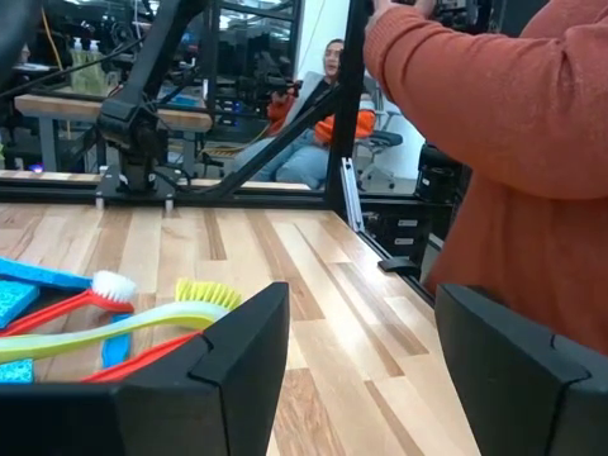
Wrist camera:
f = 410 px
<question>Along the approach direction, how far is the blue brush located at (9, 270) past the fingertips in centimetres? Reply in plain English.</question>
<answer>Along the tool axis, the blue brush located at (9, 270) sits beyond the tool tip by 26.3 cm.</answer>
<question>Gripper vs the orange sleeve located at (555, 112) in the camera picture: move up or move down to point straight at it? Reply in plain English.</question>
<answer>Judging by the wrist camera, the tool tip reaches alignment with the orange sleeve located at (555, 112) by moving up.</answer>
<question>For the next grasp on the orange sleeve located at (555, 112), shift left or shift right? Reply in plain English.</question>
<answer>To center on the orange sleeve located at (555, 112), the arm must translate right.</answer>
<question>How far from the camera would you say the orange sleeve located at (555, 112) is in centimetres? Reply in plain English.</question>
<answer>The camera depth at the orange sleeve located at (555, 112) is 28.8 cm.</answer>
<question>How far to the left or right of where the gripper is pointing is the blue brush located at (9, 270) in centimetres? Reply in plain English.</question>
<answer>Taken left-right from the claw, the blue brush located at (9, 270) is located 32.3 cm left.</answer>
